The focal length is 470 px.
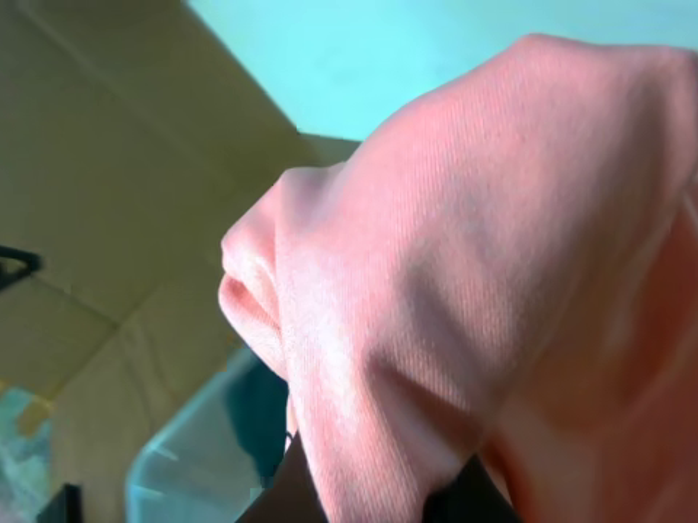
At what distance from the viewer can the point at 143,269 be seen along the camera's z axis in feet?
3.472

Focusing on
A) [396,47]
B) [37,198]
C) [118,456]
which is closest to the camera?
[396,47]

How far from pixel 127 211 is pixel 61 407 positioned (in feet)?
1.369

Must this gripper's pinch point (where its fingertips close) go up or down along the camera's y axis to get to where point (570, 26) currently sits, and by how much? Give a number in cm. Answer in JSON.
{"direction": "up", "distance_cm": 23.3}

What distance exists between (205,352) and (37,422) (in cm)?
54.0

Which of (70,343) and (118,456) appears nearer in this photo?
(118,456)

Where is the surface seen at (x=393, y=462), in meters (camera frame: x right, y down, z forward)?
(0.006, 0.026, 0.060)

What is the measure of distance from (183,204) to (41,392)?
1.612 ft

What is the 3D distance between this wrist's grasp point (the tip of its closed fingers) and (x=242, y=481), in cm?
43.5

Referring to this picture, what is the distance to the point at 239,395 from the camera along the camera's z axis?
18.01 inches

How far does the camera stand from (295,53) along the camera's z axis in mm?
812

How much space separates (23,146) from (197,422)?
2.391 ft

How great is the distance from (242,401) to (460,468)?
0.426 meters

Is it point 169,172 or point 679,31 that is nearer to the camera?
point 679,31

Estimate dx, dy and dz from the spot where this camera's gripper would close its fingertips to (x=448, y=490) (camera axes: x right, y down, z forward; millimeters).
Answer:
(5, -6, -36)

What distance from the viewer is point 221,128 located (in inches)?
41.53

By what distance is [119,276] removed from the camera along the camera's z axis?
1.042 m

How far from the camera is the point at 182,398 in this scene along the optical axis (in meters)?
0.736

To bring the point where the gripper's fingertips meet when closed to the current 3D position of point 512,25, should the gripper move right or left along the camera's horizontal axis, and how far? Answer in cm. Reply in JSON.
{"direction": "right", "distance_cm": 14.6}

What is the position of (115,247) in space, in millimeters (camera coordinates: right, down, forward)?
(-484, -29, 1023)

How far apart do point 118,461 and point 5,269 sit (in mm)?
410

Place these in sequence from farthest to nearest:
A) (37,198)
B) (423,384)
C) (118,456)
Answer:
(37,198)
(118,456)
(423,384)

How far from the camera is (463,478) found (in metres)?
0.061

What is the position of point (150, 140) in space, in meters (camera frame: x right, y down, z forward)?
(-0.404, -0.250, 0.998)

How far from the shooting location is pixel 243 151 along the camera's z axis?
1.089m

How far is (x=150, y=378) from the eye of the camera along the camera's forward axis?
0.838m

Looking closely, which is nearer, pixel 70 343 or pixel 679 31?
pixel 679 31
